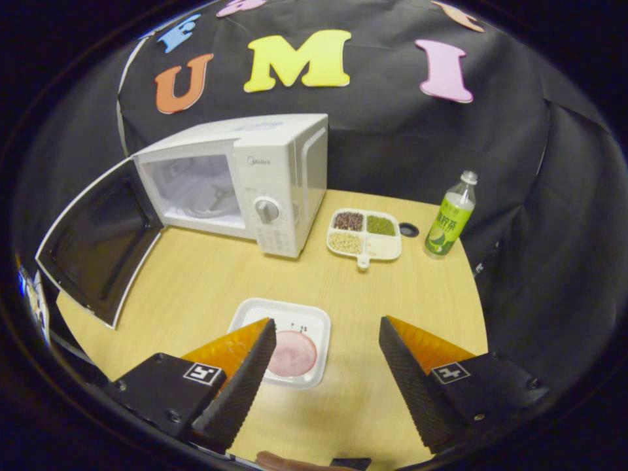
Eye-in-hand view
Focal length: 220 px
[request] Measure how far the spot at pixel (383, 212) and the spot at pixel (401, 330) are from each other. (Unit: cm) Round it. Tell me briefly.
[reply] About 47 centimeters.
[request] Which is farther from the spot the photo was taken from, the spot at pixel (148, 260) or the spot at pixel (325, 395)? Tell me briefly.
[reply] The spot at pixel (148, 260) is the more distant one.
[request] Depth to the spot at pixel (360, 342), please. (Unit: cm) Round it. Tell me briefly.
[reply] It's about 27 centimeters away.
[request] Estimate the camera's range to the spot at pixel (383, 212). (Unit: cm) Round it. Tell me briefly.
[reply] Close to 55 centimeters.
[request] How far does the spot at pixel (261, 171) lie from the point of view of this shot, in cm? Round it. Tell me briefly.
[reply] Close to 27 centimeters.
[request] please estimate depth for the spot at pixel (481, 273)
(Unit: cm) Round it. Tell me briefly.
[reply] The camera is 81 centimeters from the spot at pixel (481, 273).
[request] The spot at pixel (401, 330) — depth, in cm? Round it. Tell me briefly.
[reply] It's about 11 centimeters away.
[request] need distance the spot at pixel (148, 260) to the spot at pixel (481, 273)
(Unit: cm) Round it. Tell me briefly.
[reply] I'd say 136 centimeters.
